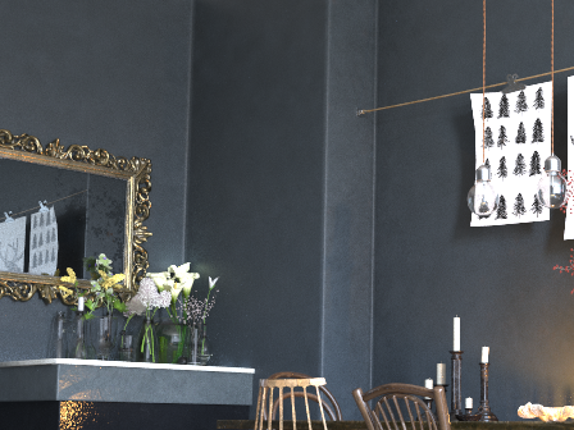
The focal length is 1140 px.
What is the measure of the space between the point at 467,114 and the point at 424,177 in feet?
1.15

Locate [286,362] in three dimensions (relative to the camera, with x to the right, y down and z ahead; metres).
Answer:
(0.00, 0.67, 5.17)

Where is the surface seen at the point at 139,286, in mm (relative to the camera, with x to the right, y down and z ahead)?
(-721, 354, 5706)

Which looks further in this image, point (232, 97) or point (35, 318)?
point (232, 97)

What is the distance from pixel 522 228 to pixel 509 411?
75 cm

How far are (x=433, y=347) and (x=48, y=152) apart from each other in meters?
2.03

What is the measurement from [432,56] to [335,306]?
1204mm

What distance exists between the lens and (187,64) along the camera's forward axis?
20.0 ft

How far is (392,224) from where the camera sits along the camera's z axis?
17.0ft

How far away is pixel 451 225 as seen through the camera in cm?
489

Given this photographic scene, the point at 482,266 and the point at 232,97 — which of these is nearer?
the point at 482,266

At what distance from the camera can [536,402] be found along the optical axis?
439cm

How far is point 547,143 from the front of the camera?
4.41m

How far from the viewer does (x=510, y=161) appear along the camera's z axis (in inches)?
179

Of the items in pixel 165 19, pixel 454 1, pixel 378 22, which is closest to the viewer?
pixel 454 1

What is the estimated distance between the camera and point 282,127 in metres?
5.43

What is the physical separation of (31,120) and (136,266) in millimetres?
853

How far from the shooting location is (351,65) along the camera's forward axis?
5322 millimetres

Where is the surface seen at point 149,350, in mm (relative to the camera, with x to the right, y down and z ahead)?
(-634, 629, 5352)

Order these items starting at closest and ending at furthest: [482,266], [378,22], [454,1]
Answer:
[482,266] < [454,1] < [378,22]

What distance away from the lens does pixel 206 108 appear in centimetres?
595

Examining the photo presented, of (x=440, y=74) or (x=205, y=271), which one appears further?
(x=205, y=271)

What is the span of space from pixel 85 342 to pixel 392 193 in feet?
5.11
